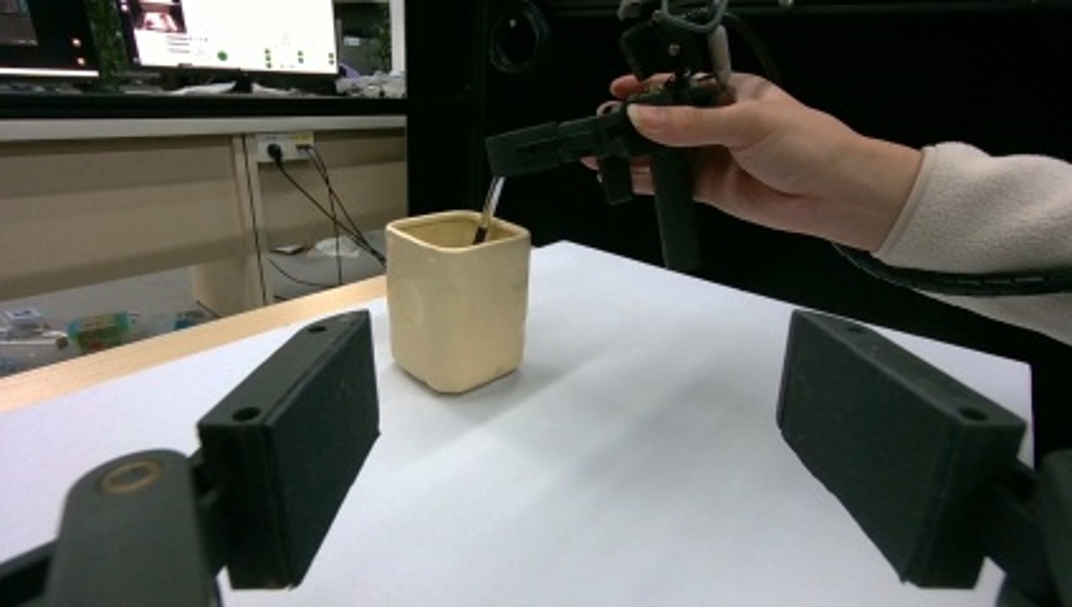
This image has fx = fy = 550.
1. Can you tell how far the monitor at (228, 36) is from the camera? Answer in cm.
166.6 centimeters.
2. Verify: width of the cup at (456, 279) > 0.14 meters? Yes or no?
No.
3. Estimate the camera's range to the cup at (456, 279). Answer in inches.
13.5 inches.
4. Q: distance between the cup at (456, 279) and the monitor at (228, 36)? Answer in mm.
1786 millimeters.
